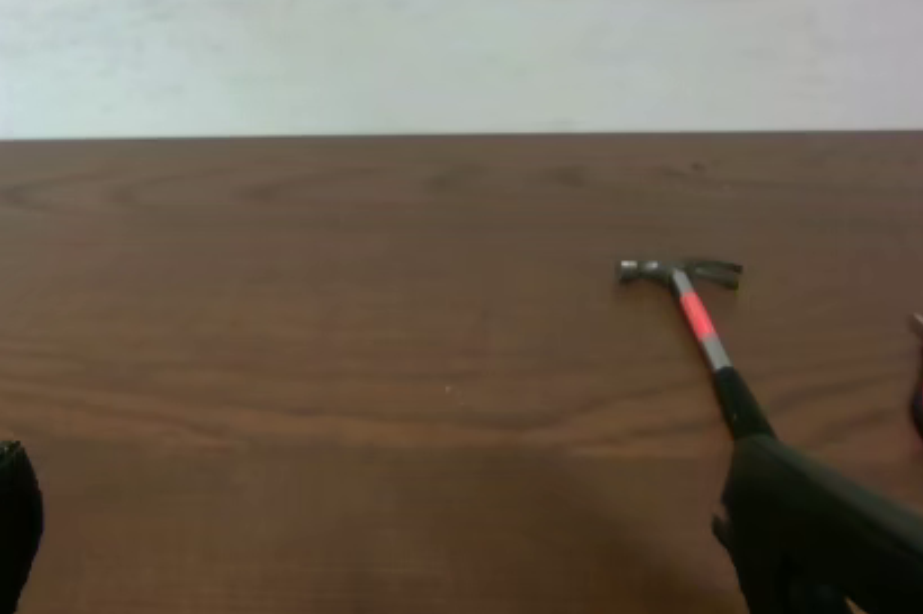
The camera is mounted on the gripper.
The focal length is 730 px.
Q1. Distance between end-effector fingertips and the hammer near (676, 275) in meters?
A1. The hammer near (676, 275) is 0.363 m away.

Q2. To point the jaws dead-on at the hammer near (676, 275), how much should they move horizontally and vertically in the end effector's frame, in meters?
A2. Go 0.173 m right and 0.123 m down.

